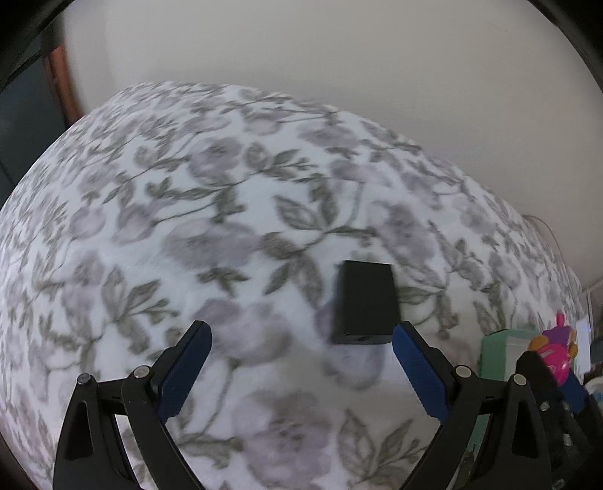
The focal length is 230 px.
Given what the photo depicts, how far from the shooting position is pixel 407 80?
0.236 metres

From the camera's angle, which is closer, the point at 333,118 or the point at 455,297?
the point at 455,297

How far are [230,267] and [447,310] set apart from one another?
0.182 metres

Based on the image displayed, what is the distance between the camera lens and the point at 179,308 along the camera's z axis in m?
0.145

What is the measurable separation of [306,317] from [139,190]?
0.682ft

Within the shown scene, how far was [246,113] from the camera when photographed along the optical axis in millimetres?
271

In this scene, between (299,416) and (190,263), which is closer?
(299,416)

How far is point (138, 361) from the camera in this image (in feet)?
0.400

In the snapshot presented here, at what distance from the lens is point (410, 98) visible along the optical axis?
0.255 m

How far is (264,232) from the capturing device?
0.598 feet

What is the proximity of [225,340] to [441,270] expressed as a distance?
7.47 inches

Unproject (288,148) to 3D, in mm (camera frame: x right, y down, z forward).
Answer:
(-14, -123, 237)

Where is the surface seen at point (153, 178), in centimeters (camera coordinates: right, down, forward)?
(-15.6, -8.7, 20.1)

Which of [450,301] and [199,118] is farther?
[199,118]

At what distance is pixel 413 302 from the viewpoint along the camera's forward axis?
0.168m

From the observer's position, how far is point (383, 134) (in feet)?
0.915

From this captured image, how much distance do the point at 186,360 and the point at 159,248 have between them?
0.383 ft

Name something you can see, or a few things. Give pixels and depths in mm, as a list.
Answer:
- floral bedspread (188, 225): 177 mm
